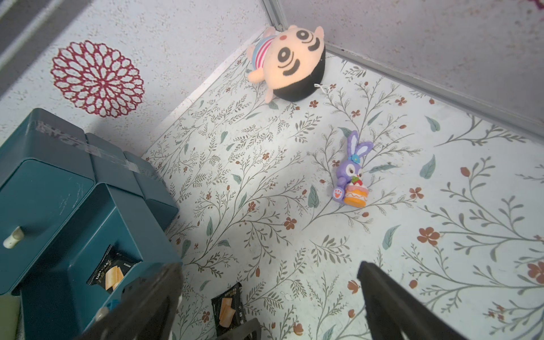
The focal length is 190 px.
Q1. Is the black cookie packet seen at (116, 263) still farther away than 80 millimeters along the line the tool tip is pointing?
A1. Yep

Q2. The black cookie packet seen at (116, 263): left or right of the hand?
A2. left

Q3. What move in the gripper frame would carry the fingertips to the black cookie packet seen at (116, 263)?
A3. Left: 229 millimeters, down: 158 millimeters, forward: 127 millimeters

